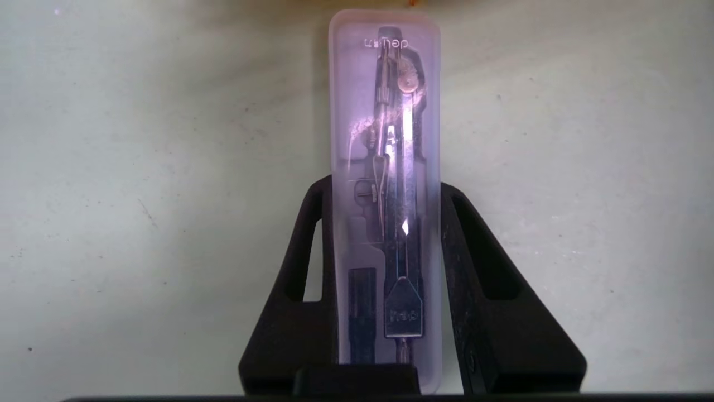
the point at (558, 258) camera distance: 12.5cm
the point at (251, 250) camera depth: 13.7cm
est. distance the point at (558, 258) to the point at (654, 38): 8.0cm
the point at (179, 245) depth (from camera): 14.0cm
